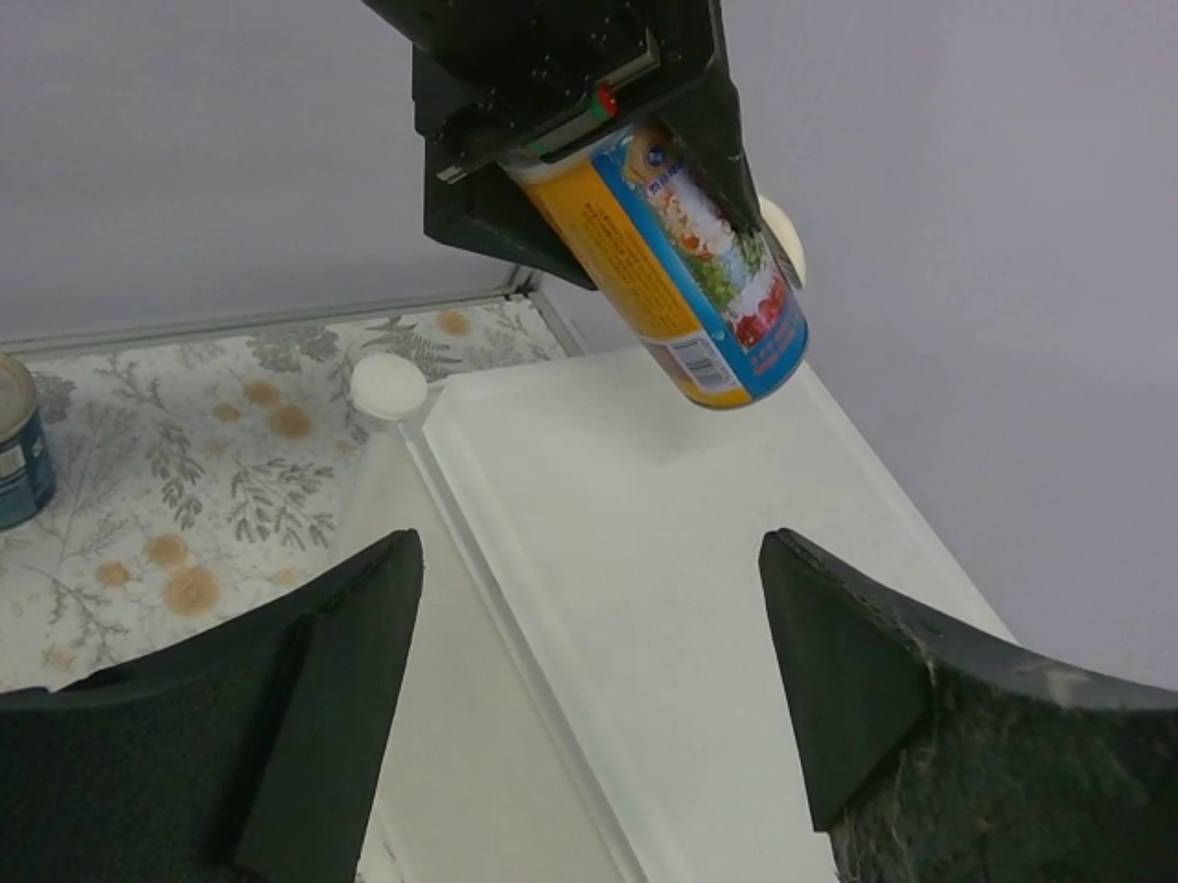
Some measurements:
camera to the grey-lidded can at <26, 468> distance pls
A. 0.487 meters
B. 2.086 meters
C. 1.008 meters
A.
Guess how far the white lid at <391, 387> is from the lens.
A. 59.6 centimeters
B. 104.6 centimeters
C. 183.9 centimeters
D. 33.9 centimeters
D.
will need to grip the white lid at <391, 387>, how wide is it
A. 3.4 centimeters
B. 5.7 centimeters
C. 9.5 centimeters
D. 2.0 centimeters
A.
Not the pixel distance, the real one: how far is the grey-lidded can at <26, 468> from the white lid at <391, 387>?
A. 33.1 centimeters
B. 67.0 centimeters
A.
